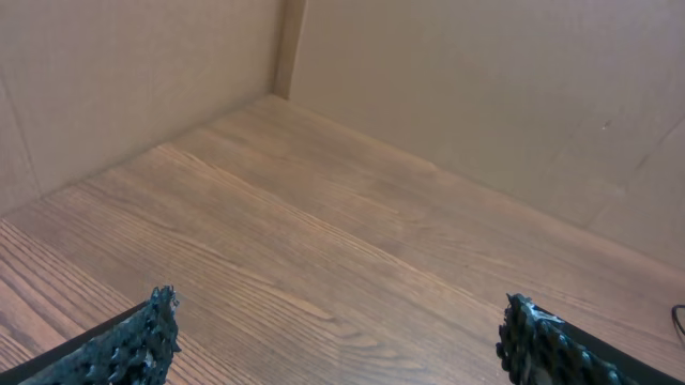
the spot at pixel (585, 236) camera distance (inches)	31
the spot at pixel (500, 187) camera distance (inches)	33
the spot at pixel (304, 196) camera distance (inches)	26
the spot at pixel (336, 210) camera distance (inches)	26
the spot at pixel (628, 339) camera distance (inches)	22
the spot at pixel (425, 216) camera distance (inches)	28
